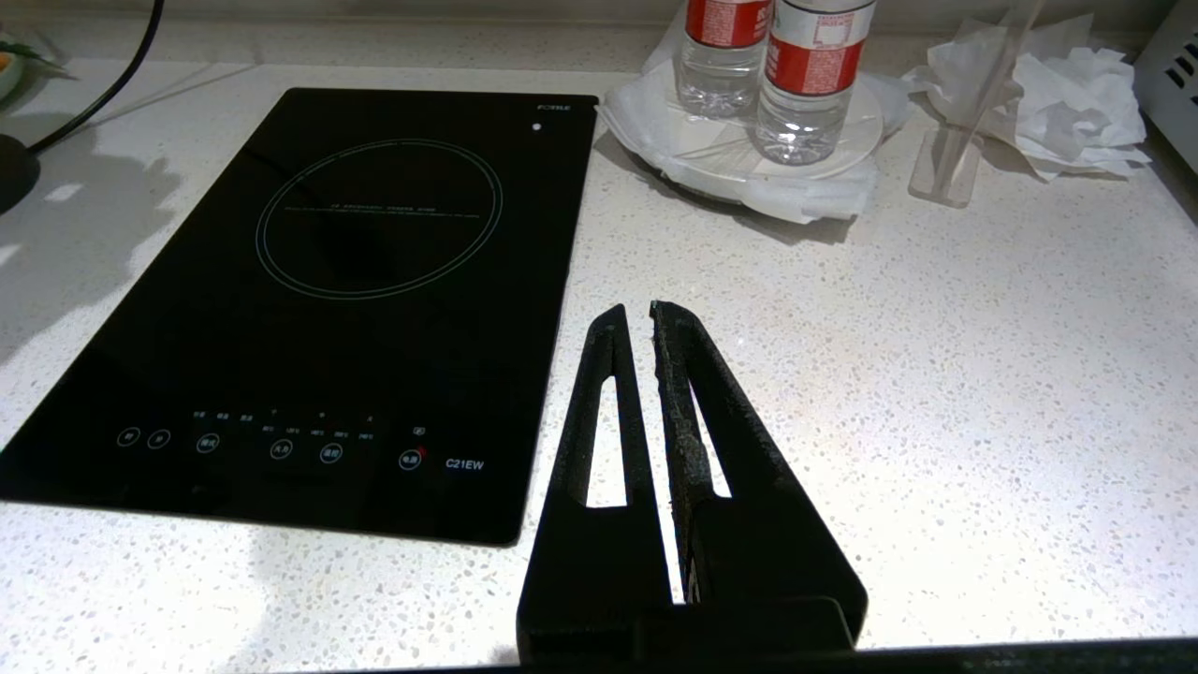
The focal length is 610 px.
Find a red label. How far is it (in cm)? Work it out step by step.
Location: (805, 71)
Endpoints: (766, 63), (856, 70)
Span in the image = √((856 - 766)² + (70 - 63)²) = 90 px
Actual span ≈ 5.9 cm
Distance = focal length × actual span / span in the image = 610 × 5.9 / 90 = 40.0 cm
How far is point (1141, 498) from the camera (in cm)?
32.5
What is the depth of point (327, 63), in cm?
61.7
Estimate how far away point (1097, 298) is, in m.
0.41
